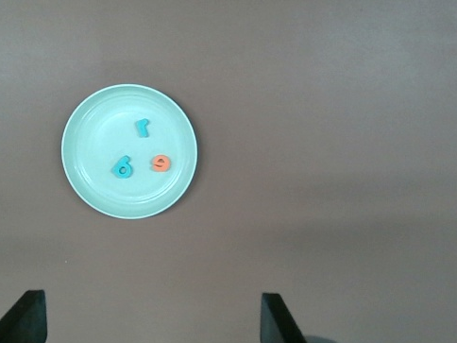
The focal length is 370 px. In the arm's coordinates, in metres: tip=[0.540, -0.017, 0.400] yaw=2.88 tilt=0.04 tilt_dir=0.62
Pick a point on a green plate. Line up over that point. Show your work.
Green plate: at (98, 124)
Where the gripper would land: (177, 169)
Offset right in the image: about -0.117 m
Offset up in the image: about 0.069 m
Image right, in the arm's axes = (cos(yaw), sin(yaw)) = (cos(2.88), sin(2.88)) = (-0.966, 0.259)
Image up, in the arm's axes = (-sin(yaw), cos(yaw)) = (-0.259, -0.966)
Move = offset right * image right + offset up * image up = -0.117 * (-0.966, 0.259) + 0.069 * (-0.259, -0.966) = (0.095, -0.097) m
Goal = tip + move = (0.540, -0.017) + (0.095, -0.097) = (0.635, -0.114) m
Length of the move = sqrt(0.095^2 + (-0.097)^2) = 0.136 m
Lined up already (within 0.02 m)? 0.136 >= 0.02, so no
